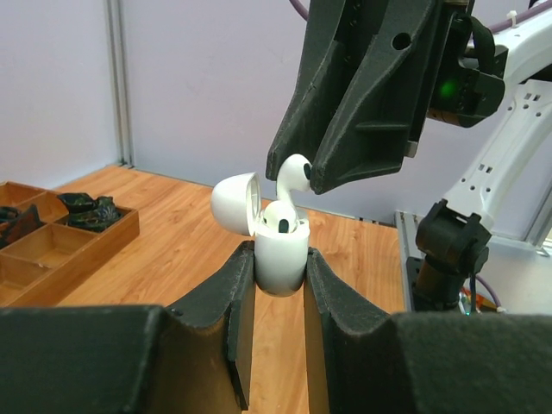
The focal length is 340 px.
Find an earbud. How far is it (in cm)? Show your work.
Pixel: (294, 174)
Edge pixels: (277, 178), (309, 179)
Apparent size = sqrt((309 - 277)^2 + (179 - 178)^2) = 32 px
Physical size ≈ 1.3 cm
Depth = focal length * physical size / apparent size = 340 * 1.3 / 32 = 13.8 cm
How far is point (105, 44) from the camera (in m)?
0.779
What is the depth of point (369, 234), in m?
0.689
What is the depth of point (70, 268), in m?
0.432
